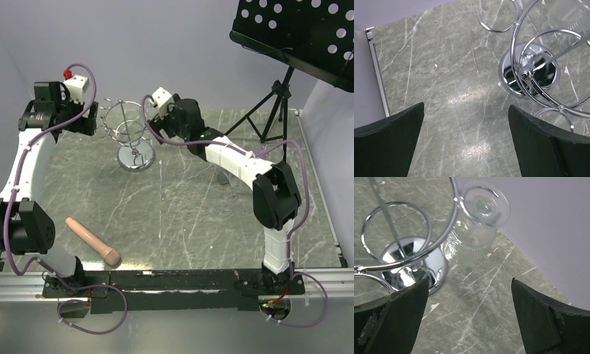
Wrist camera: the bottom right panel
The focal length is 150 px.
(1) Along the viewing direction, how far away is the spot at 412,220 in millimetres?
Solution: Close to 374 mm.
(2) Along the viewing direction, how far away is the spot at 385,337 in millimetres?
Solution: Close to 79 mm.
(3) Along the viewing direction, how far away is the spot at 492,211 in millimetres?
Solution: Close to 422 mm.
